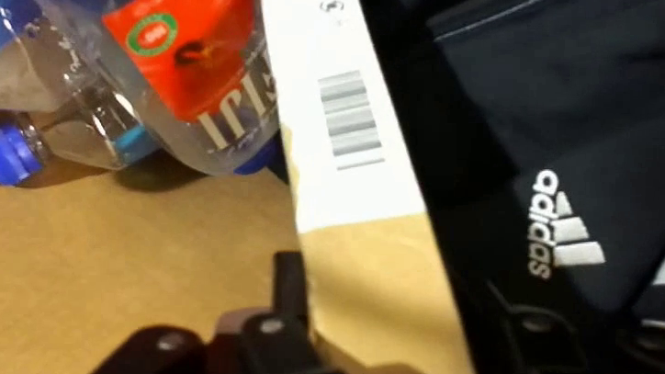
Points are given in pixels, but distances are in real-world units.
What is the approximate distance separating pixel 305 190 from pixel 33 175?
0.713ft

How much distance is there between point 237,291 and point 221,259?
2.0 centimetres

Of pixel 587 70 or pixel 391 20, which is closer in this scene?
pixel 587 70

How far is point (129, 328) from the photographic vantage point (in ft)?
0.905

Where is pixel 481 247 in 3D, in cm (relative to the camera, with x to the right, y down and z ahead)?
(4.6, 1.9, 21.5)

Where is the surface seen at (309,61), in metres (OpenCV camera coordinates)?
(-0.006, -0.032, 0.175)

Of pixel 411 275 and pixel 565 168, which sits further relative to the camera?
pixel 565 168

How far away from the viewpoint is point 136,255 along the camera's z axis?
305 millimetres

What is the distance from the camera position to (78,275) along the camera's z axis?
287 millimetres

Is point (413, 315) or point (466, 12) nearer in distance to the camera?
point (413, 315)

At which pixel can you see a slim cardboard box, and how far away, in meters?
(372, 269), 0.144 meters

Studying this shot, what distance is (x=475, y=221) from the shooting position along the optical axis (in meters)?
0.213

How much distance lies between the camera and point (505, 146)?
196mm

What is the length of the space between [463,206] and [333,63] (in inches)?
2.70

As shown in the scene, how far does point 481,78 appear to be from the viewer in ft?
0.640

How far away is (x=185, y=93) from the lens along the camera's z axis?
0.746 feet

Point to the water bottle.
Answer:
[192,23]

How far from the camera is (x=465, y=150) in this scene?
0.208 metres

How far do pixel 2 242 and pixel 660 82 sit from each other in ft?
0.848
